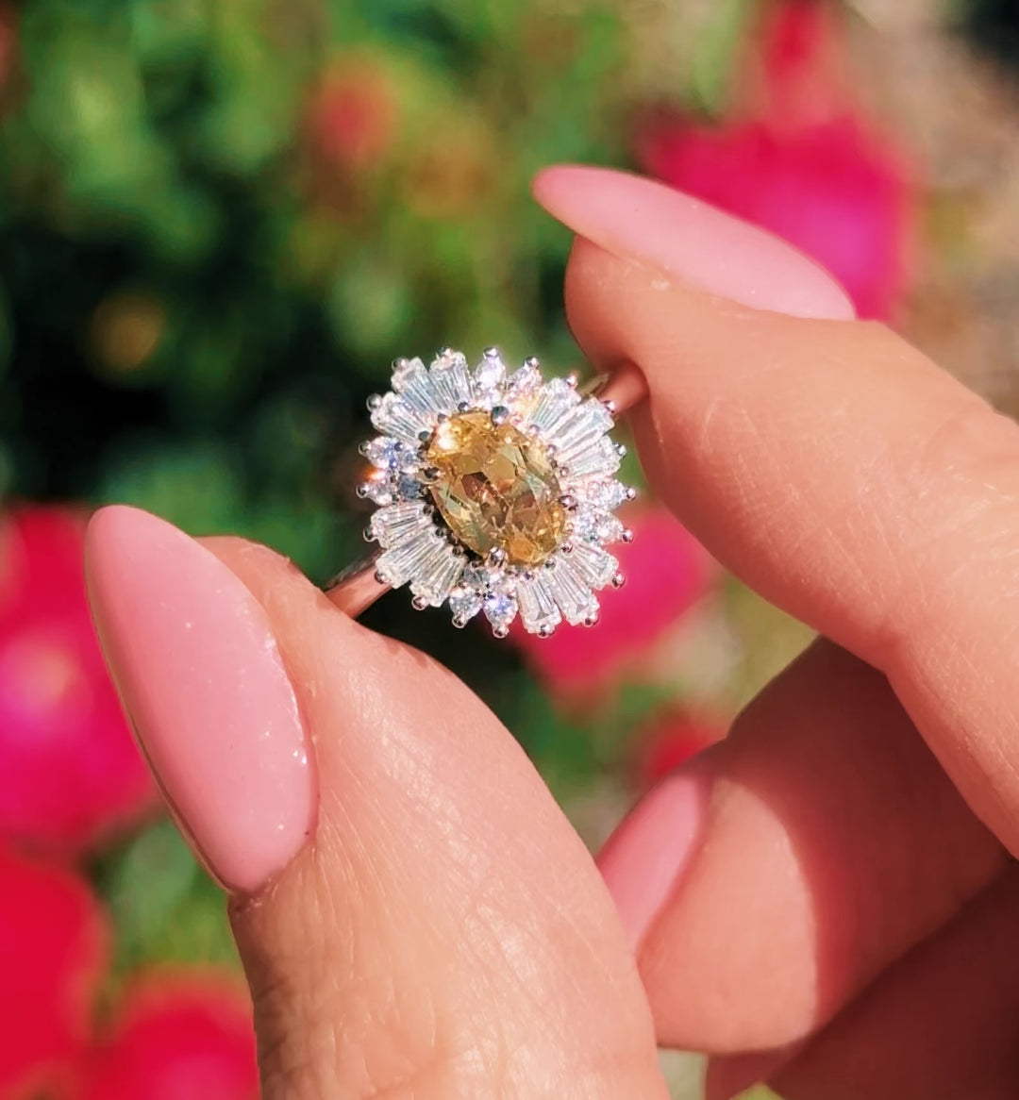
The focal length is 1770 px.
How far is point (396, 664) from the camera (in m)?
0.093
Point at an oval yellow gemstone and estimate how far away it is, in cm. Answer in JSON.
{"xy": [496, 489], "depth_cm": 9.4}
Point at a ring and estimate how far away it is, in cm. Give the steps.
Pixel: (491, 495)
Edges: (394, 363), (594, 623)
Size in pixels = √((594 − 394)² + (623 − 363)²) = 328 px
True size ≈ 1.8 cm
Distance from the camera = focal length × true size / size in pixels = 1770 × 1.8 / 328 = 9.7 cm
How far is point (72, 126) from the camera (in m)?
0.117
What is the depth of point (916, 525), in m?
0.102
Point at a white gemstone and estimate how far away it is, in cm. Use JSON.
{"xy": [571, 591], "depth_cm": 9.5}
